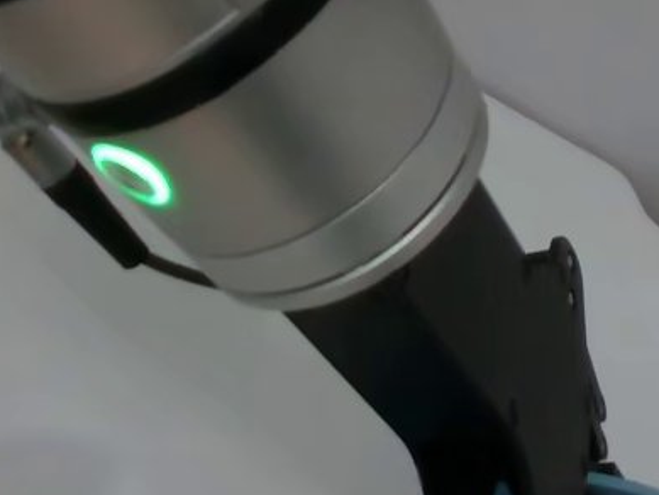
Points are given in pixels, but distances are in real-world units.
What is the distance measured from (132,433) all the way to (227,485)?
56 mm

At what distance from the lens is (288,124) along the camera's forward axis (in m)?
0.179

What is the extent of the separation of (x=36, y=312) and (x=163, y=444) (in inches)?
4.64

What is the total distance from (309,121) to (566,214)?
0.414m

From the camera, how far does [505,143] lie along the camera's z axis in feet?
2.041

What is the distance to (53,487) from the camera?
0.456 m

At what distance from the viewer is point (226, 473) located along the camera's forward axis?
454 mm

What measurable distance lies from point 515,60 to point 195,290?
239 millimetres

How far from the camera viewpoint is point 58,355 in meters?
0.516

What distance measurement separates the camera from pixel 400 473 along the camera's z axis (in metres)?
0.448

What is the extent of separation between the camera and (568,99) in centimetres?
59.9

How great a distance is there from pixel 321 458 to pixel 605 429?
129 mm

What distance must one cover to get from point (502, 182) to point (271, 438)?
0.722 ft

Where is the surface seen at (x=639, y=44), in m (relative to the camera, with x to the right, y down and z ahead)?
(0.162, -0.106, 0.538)

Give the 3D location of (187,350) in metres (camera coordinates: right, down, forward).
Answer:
(-0.071, 0.051, 0.512)

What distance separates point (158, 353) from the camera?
51.2 centimetres

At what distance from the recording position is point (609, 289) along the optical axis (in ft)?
1.722

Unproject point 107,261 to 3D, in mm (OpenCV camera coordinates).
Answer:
(-120, 8, 564)
